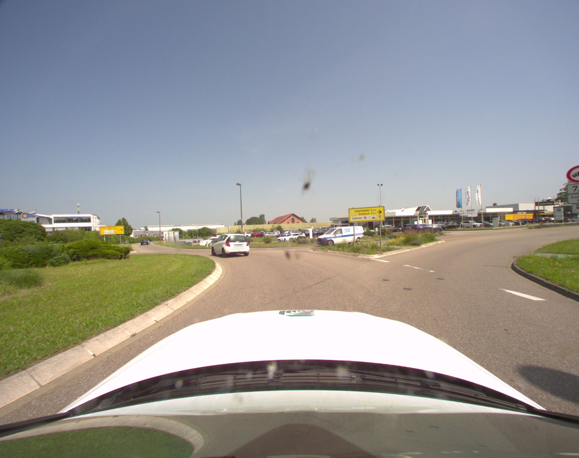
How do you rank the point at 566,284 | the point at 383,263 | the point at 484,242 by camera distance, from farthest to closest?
the point at 484,242, the point at 383,263, the point at 566,284

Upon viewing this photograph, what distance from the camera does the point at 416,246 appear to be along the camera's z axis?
16734 millimetres

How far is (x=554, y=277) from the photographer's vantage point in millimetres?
5573

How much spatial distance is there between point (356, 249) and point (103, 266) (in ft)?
44.2

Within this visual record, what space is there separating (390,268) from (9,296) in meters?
10.6

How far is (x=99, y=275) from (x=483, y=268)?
13.4 m

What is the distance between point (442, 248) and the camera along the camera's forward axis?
14.8m

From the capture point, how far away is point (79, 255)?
12011 millimetres

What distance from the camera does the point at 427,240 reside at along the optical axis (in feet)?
62.5

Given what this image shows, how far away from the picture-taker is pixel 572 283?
510 cm

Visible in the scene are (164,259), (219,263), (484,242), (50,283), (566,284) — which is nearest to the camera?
(566,284)

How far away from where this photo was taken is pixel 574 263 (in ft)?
25.7

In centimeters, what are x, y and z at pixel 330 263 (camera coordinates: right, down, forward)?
(168, 164, 992)

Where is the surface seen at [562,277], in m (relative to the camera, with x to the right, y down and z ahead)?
(6.74, 1.24, 5.43)

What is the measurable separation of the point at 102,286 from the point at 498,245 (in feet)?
73.3

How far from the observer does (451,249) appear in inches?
570

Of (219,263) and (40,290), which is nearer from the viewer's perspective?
(40,290)

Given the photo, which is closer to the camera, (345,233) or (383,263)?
(383,263)

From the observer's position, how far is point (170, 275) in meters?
7.02

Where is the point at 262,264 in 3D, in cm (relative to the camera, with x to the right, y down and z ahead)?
(-149, 171, 1030)

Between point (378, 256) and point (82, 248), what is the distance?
1634cm

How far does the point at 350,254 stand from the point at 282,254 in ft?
14.5

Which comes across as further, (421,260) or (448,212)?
(448,212)
